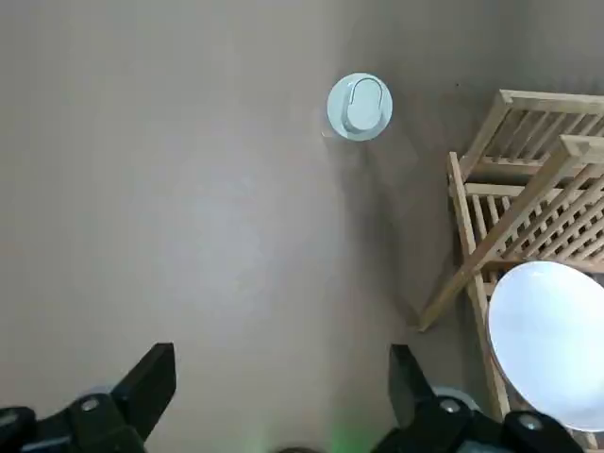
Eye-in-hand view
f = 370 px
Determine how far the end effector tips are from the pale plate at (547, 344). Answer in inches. The fingertips are 16.2 inches from the pale plate at (547, 344).
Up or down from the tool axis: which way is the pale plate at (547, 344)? In gripper coordinates, the vertical direction toward the pale plate at (547, 344) is down.
